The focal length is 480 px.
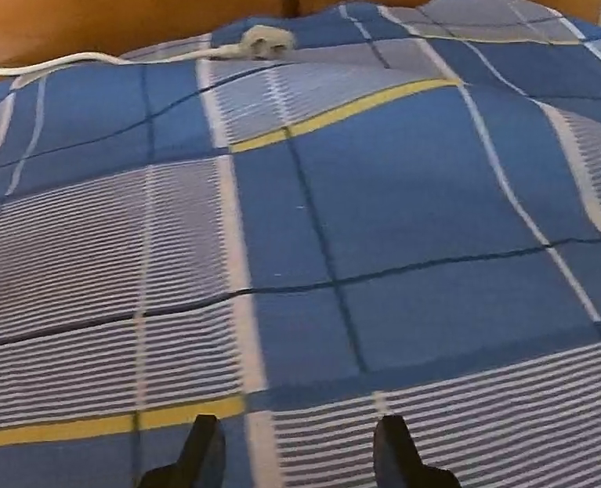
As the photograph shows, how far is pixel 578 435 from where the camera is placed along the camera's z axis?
0.415ft

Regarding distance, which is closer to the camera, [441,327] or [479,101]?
[441,327]

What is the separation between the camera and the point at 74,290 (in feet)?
0.625

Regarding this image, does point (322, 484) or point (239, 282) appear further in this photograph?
point (239, 282)

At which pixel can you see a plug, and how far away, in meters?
(258, 42), 0.325 meters

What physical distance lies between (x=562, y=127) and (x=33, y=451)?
0.269 meters

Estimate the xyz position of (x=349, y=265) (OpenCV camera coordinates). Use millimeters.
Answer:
(19, 8, 189)

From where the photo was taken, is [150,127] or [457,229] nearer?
[457,229]

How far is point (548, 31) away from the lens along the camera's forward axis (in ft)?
1.249

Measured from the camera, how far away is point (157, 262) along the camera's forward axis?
0.653ft

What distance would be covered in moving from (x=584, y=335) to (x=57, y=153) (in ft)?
0.991

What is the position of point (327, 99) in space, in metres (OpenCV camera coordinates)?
(0.014, -0.079, 0.254)

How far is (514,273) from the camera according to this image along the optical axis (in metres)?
0.180

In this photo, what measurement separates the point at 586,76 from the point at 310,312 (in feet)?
1.039

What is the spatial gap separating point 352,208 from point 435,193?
0.133 feet

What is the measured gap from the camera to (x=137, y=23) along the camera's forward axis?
1.341ft

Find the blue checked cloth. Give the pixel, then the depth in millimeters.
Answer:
[466, 262], 187 millimeters

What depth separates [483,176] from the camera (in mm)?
222

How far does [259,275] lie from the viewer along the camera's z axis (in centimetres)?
18.8
